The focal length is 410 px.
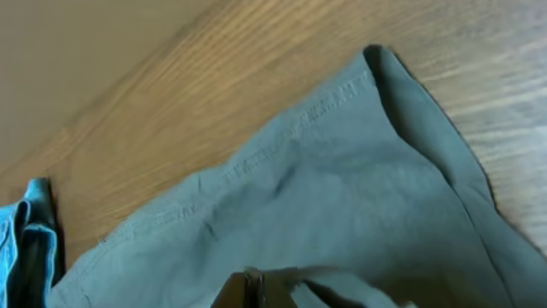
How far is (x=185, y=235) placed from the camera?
1.142 feet

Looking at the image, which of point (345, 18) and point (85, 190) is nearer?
point (345, 18)

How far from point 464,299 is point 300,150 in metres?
0.119

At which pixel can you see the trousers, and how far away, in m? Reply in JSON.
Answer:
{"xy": [18, 273], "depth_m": 0.519}

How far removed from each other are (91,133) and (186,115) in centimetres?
19.9

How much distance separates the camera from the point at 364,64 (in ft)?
0.759

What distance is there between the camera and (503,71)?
7.96 inches

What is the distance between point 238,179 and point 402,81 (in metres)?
0.133

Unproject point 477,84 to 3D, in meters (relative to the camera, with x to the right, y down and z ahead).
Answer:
(0.102, -0.035, 0.210)

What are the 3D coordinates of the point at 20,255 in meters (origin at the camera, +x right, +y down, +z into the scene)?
(-0.332, 0.133, 0.524)

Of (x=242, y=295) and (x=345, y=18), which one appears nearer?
(x=242, y=295)

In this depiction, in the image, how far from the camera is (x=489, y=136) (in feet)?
0.674

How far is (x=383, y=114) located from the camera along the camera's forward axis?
22.3 cm

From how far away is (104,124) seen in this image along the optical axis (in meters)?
0.480

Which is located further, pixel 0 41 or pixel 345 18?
pixel 0 41

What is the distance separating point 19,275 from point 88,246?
11.8 centimetres

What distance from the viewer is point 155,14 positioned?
34.4 centimetres

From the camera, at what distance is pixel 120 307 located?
0.415 m
